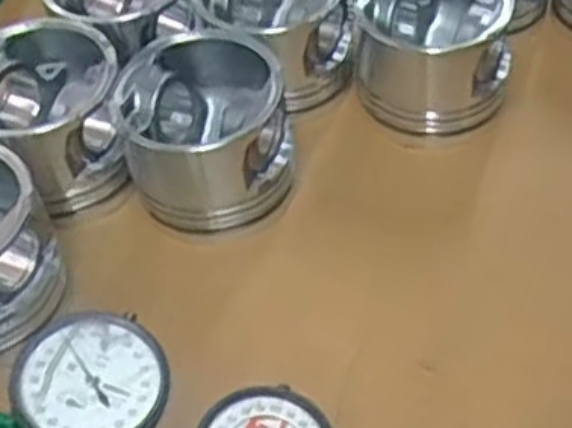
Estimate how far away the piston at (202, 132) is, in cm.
64.6
